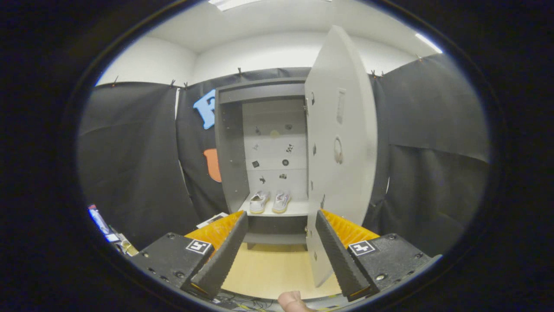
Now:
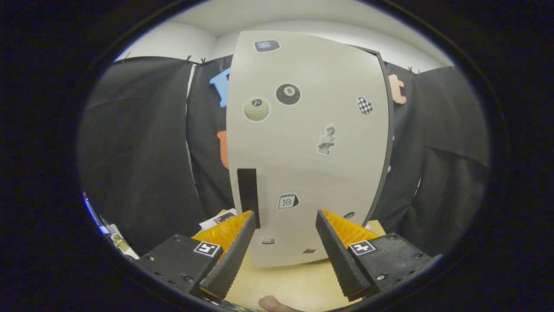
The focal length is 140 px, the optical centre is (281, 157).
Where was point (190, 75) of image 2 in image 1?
[175, 99]
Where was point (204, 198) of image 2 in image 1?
[198, 207]
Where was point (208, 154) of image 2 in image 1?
[198, 169]
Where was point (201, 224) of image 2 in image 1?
[196, 226]
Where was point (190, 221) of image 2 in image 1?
[186, 226]
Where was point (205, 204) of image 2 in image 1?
[199, 211]
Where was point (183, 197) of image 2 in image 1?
[180, 207]
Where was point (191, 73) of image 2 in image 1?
[176, 97]
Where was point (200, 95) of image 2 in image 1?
[186, 118]
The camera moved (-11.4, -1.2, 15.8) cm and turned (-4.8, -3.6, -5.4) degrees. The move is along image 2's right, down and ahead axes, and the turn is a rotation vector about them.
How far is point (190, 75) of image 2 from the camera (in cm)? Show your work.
Same point in image 1: (175, 99)
Lens distortion: too large to triangulate
Estimated depth ≈ 72.3 cm
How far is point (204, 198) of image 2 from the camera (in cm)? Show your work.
Same point in image 1: (198, 207)
Lens distortion: too large to triangulate
Estimated depth ≈ 94.8 cm
